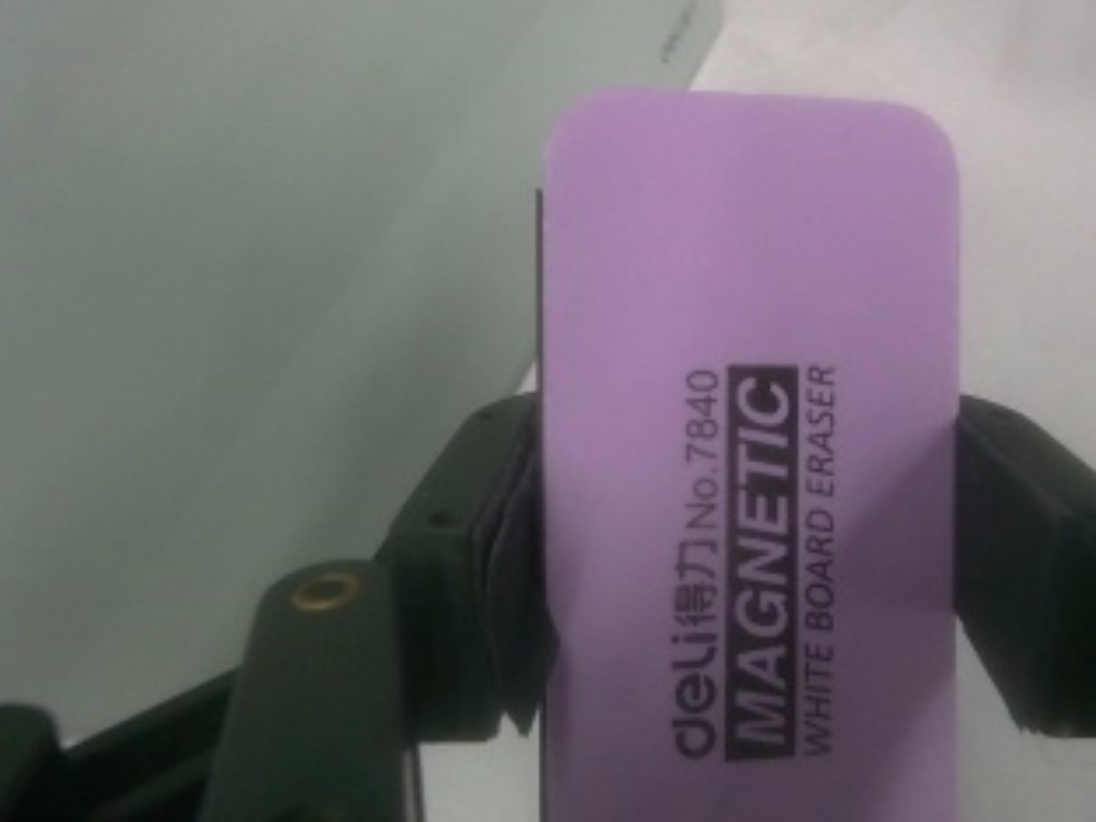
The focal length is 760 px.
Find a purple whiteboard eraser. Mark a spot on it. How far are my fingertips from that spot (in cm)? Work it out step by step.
Where the fingertips would meet: pixel (730, 453), depth ≈ 11.4 cm
Purple whiteboard eraser: pixel (751, 215), depth ≈ 8.4 cm
Ahead = object depth - fingertip depth = 8.4 - 11.4 = -3.0 cm
Right of the fingertips ≈ 0.0 cm
Down from the fingertips ≈ -2.8 cm
Distance = √(ahead² + right² + down²) = √((-3.0)² + 0.0² + (-2.8)²) = 4.1 cm
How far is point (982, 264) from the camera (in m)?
0.19
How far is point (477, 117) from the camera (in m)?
0.14
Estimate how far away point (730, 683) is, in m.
0.08
